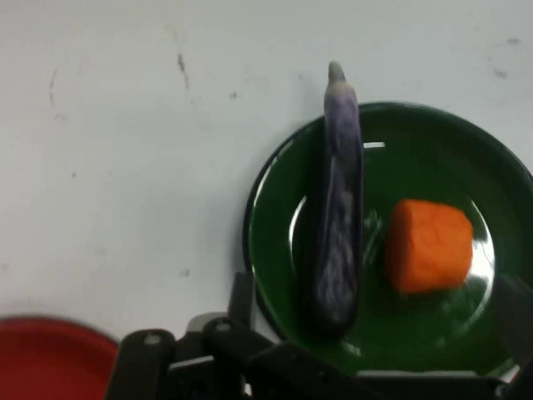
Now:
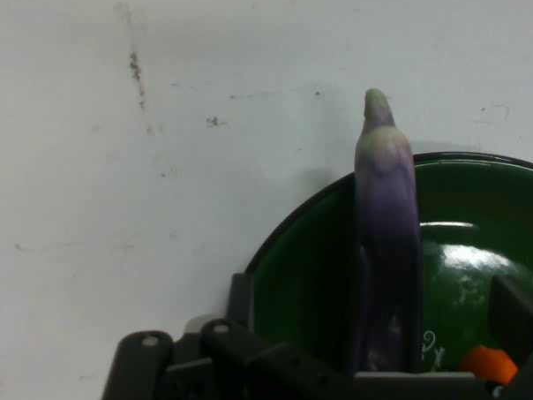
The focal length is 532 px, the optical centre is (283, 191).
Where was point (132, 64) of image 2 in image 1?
[179, 62]
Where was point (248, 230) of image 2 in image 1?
[258, 159]
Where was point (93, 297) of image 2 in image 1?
[160, 199]
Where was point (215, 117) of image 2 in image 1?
[235, 92]
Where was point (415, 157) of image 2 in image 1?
[360, 107]
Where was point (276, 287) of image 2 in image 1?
[278, 184]
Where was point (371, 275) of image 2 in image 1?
[334, 162]
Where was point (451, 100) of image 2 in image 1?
[385, 80]
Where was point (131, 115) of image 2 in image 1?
[180, 92]
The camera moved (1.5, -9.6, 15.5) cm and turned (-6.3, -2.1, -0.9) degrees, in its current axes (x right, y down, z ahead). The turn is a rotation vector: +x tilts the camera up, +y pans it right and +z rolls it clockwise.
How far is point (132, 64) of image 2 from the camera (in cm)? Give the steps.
Same point in image 1: (179, 62)
Lens distortion: small
Corrected for the turn = (179, 62) rotated by (6.3, 2.1, 0.9) degrees = (199, -2)
Shift in x = 199 - 132 = 67 px
Pixels from centre = 199 - 283 = -84 px
Depth = (focal length * move right - pixels from centre * move ahead) / shift = (532 * 1.5 - (-84) * 15.5) / 67 = (798 - (-1302)) / 67 = 2100 / 67 = 31.3 cm
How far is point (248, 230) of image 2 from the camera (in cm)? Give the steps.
Same point in image 1: (258, 159)
Lens distortion: small
Corrected for the turn = (258, 159) rotated by (6.3, 2.1, 0.9) degrees = (278, 99)
Shift in y = 99 - 230 = -131 px
Pixels from centre = 99 - 191 = -92 px
Depth = (focal length * move down - pixels from centre * move ahead) / shift = (532 * (-9.6) - (-92) * 15.5) / (-131) = (-5107.2 - (-1426)) / (-131) = -3681.2 / (-131) = 28.1 cm
